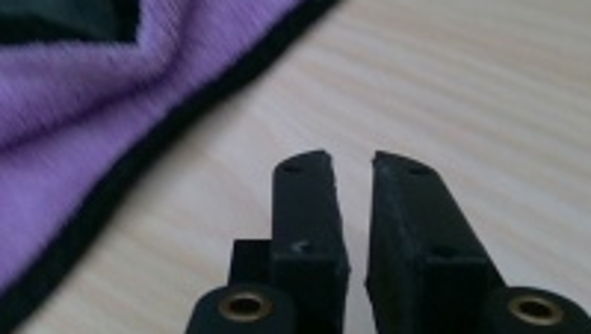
Q: camera to the surface at (172, 217) distance pls
A: 16.3 cm
Q: Estimate the distance between the camera and the surface at (489, 99).
A: 17.9 cm
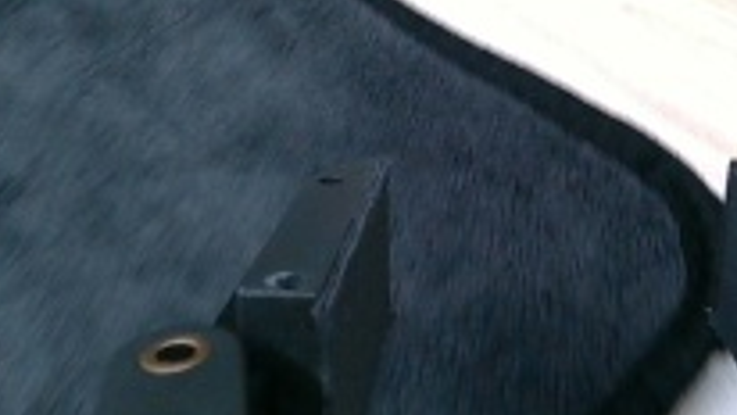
Q: camera to the surface at (305, 101) distance pls
A: 16.8 cm
Q: Estimate the distance between the camera and the surface at (266, 162).
A: 16.1 cm
